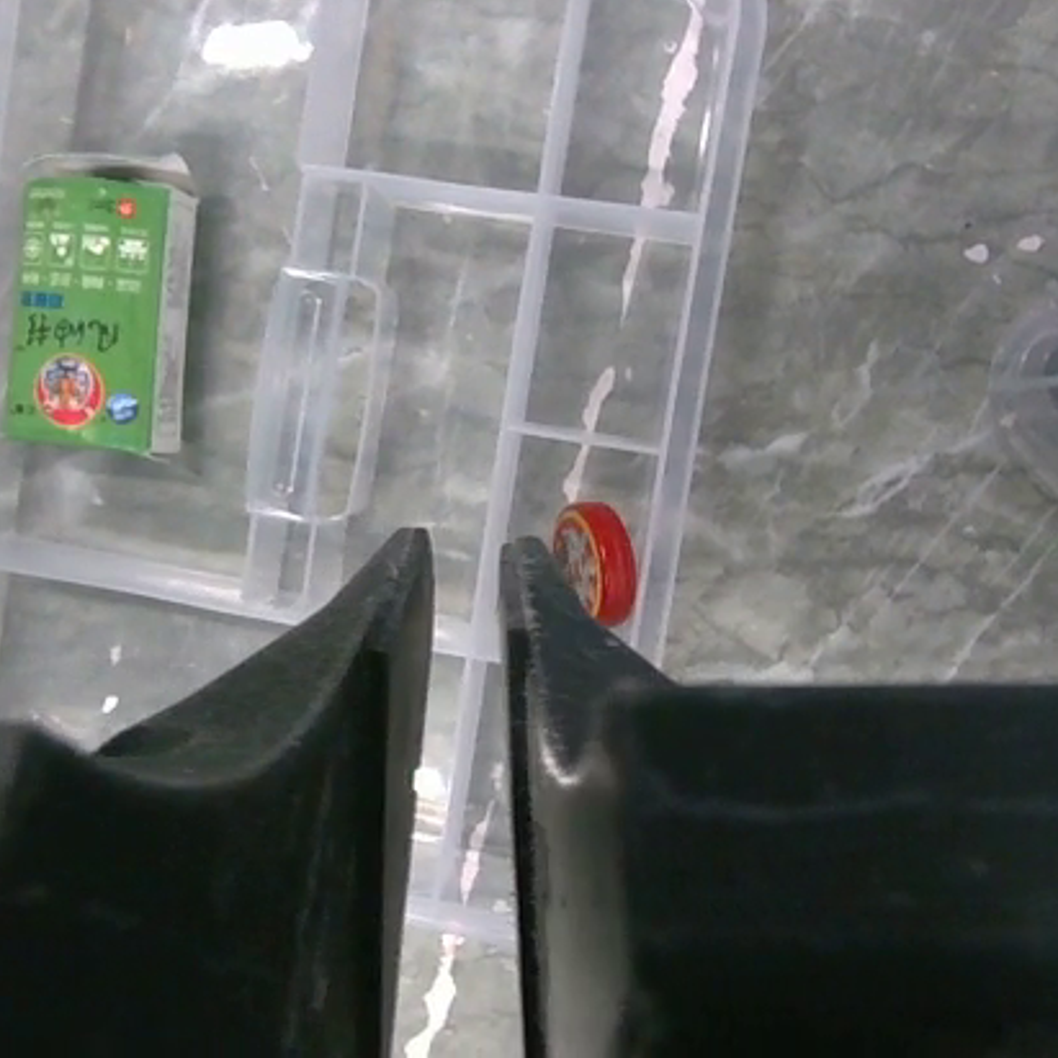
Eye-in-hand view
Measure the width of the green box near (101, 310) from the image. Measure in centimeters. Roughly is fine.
3 centimeters.
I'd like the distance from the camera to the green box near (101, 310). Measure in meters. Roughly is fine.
0.21 meters.
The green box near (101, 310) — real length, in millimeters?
65 millimeters.
